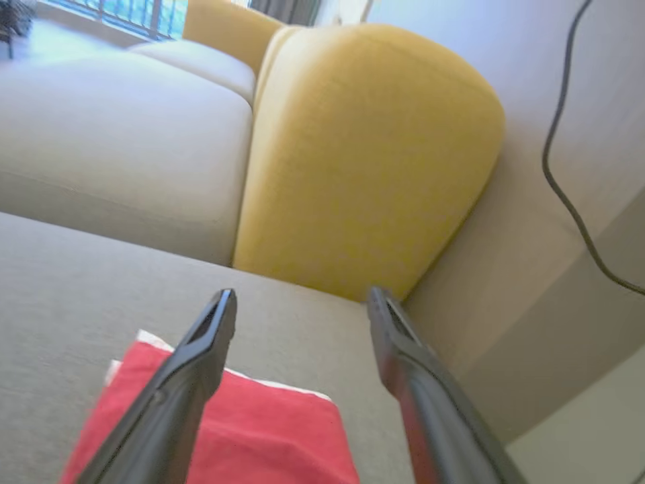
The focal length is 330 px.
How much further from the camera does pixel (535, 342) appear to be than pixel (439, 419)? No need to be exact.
About 35 centimeters.
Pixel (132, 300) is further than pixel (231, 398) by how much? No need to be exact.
I'd say 5 centimeters.
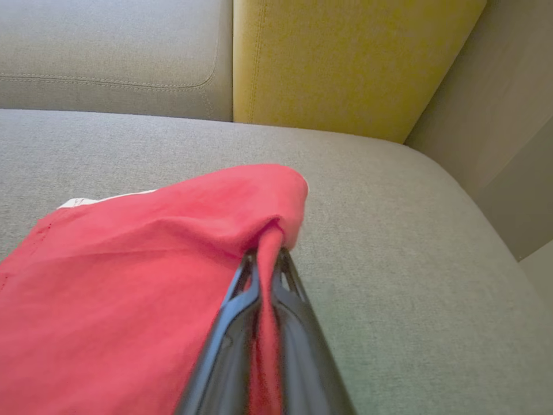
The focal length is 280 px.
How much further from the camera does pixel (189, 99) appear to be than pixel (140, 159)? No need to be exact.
About 19 centimeters.
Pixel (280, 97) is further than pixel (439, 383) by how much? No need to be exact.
I'd say 25 centimeters.
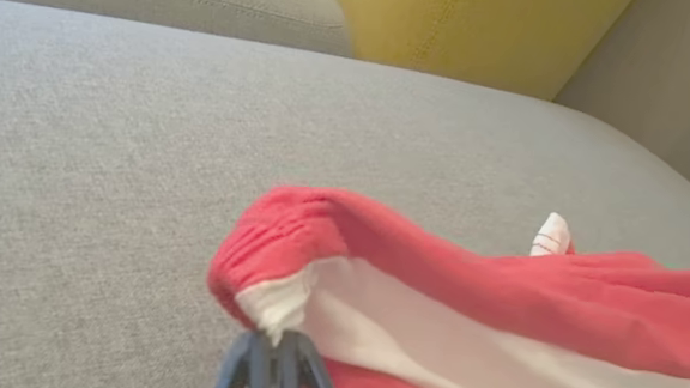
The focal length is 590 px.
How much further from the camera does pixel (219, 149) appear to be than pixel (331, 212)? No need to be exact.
About 15 centimeters.
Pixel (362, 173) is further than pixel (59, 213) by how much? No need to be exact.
I'd say 11 centimeters.
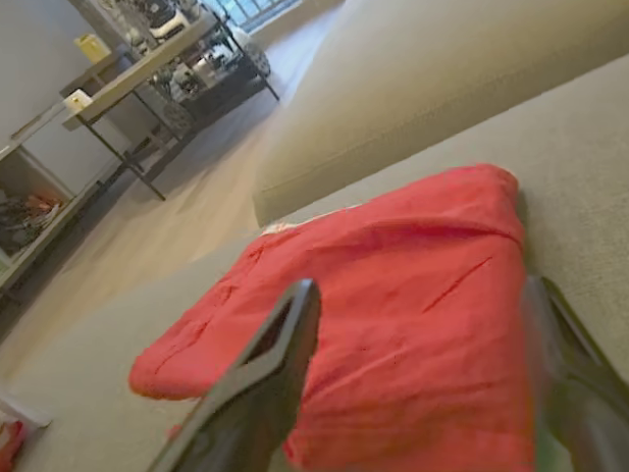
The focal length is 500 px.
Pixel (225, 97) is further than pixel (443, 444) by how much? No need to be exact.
I'd say 283 centimeters.
